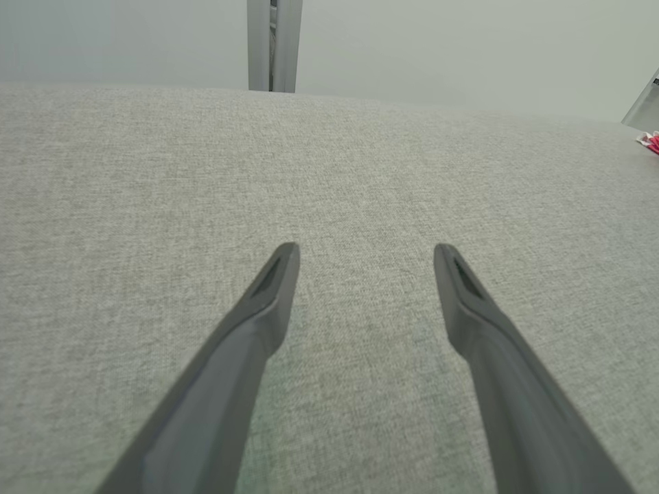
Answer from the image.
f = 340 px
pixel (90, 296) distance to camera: 11.7cm.
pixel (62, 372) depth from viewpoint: 9.9cm.
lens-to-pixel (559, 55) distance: 65.8cm.
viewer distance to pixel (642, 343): 13.4cm.
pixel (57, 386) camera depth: 9.7cm.
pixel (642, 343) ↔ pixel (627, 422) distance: 4.5cm.
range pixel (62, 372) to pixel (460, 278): 11.6cm.
